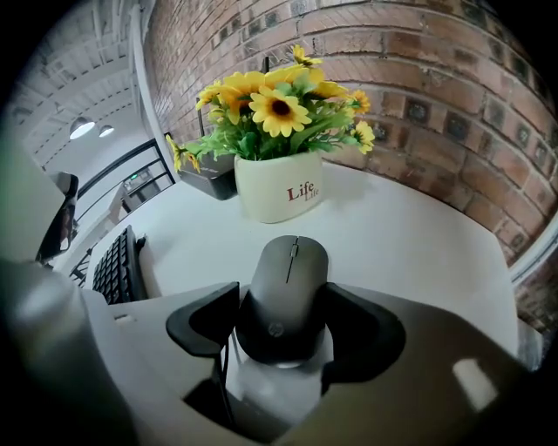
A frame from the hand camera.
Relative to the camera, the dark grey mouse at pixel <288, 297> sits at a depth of 94 mm.
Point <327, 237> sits 144 mm from the camera.
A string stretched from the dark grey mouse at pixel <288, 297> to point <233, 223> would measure 122 mm.
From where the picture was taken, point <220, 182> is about 200 mm away.
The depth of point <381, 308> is 53 mm.
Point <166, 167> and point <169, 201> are 1459 mm apart.
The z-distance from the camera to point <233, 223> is 175 mm.
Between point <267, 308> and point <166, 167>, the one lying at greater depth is point <166, 167>.
